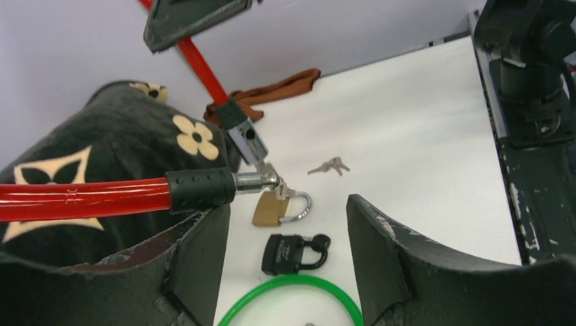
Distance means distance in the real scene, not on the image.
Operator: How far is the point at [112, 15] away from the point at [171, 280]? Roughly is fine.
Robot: Somewhere around 854 millimeters.
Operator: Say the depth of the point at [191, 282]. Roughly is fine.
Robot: Roughly 91 millimeters from the viewpoint.
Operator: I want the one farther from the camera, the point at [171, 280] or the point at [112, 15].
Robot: It would be the point at [112, 15].
